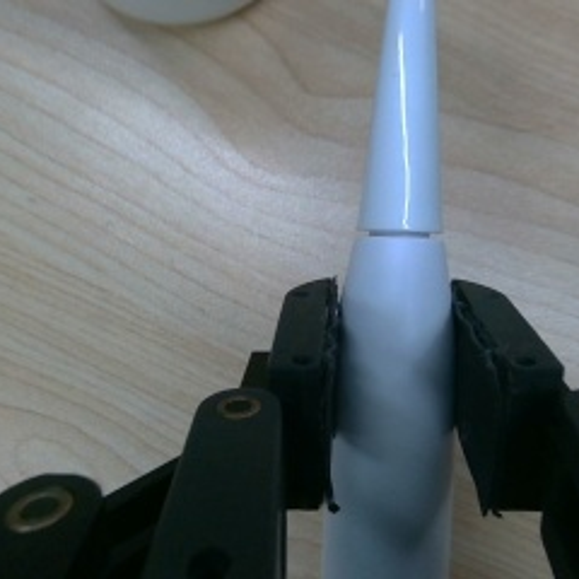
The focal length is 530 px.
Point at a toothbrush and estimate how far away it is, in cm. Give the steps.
Location: (401, 155)
Endpoints: (344, 288), (448, 292)
Size in the image = sqrt((448 - 344)^2 + (292 - 288)^2) = 104 px
Actual size: about 1.8 cm
Distance from the camera = focal length * actual size / size in the image = 530 * 1.8 / 104 = 9.2 cm
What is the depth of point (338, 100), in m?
0.14
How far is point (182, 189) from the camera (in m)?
0.14
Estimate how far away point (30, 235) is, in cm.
14.2
